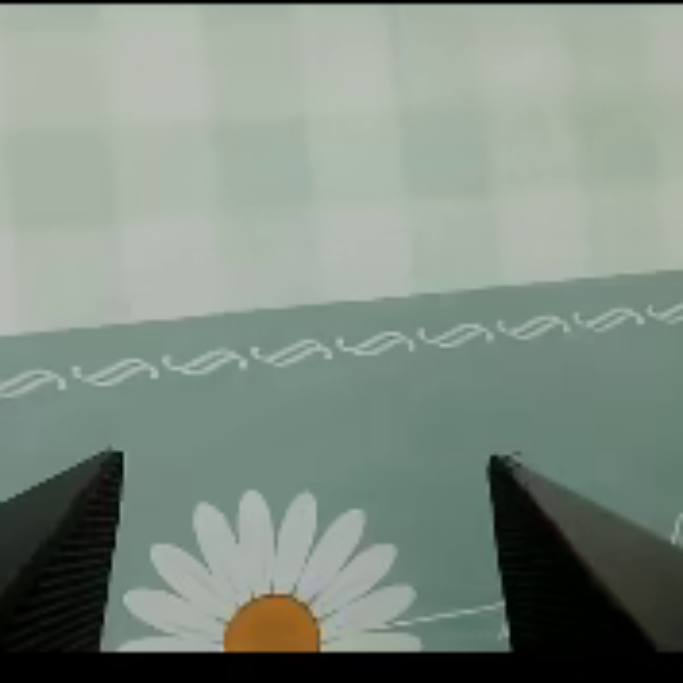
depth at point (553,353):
392 mm.
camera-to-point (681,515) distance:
401 mm.
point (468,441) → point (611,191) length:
126 mm.
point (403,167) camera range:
381 mm.
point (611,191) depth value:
403 mm.
